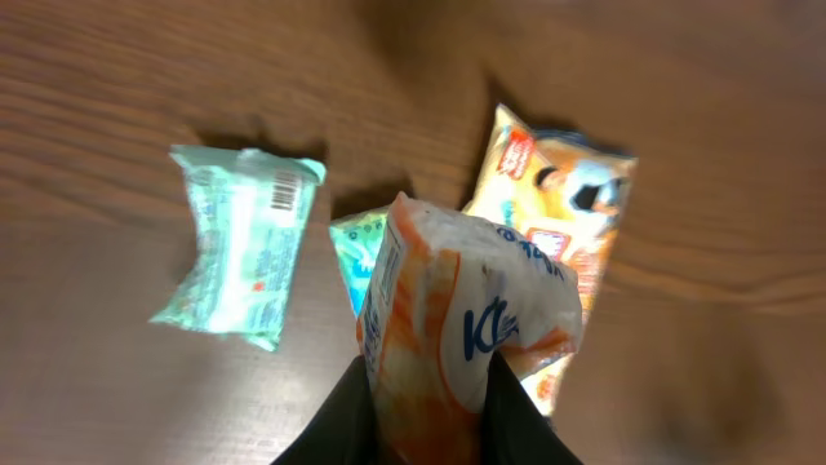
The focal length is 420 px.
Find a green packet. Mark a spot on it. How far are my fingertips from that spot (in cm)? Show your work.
Where the fingertips would meet: pixel (411, 381), depth ≈ 9.5 cm
Green packet: pixel (251, 187), depth ≈ 23.4 cm
Forward = object depth - fingertip depth = 23.4 - 9.5 = 13.9 cm
Right of the fingertips ≈ -9.1 cm
Down from the fingertips ≈ -5.9 cm
Total distance = √(forward² + right² + down²) = √(13.9² + (-9.1)² + (-5.9)²) = 17.6 cm
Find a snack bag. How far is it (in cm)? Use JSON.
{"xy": [551, 186], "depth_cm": 26.5}
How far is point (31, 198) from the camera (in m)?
0.239
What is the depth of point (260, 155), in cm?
24.6
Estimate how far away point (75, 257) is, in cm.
24.9
